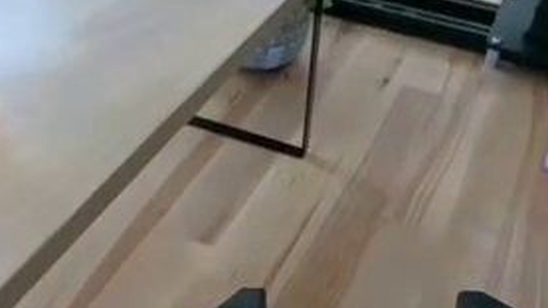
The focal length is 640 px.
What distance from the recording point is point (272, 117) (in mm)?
524

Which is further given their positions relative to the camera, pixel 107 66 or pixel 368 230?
pixel 368 230

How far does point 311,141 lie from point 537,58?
23.3 centimetres

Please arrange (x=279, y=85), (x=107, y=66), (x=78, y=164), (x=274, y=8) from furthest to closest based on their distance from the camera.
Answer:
(x=279, y=85) → (x=274, y=8) → (x=107, y=66) → (x=78, y=164)

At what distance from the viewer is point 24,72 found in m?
0.297

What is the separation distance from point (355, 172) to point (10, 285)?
0.305 m

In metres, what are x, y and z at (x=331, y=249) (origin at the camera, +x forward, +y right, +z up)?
(0.413, 0.038, -0.063)

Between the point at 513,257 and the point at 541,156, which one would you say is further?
the point at 541,156

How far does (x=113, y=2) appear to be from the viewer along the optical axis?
0.352 m

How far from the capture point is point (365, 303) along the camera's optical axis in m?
0.378

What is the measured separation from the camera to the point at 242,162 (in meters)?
0.479

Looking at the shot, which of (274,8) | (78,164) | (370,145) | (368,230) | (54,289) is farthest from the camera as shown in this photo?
(370,145)

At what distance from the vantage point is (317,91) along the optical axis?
0.555 metres

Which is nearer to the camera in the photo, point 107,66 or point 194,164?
point 107,66

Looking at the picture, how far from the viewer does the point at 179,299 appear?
0.379 m

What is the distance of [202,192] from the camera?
17.88 inches

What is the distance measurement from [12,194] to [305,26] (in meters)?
0.378

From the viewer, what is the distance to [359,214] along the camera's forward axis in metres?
0.438

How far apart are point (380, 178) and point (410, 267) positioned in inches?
3.44

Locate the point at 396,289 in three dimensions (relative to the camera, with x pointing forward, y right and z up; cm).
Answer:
(38.6, 7.6, -8.4)

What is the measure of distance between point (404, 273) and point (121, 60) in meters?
0.213

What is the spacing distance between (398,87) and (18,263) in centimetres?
41.4

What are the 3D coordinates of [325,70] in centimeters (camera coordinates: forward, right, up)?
(58.4, 4.7, 7.4)
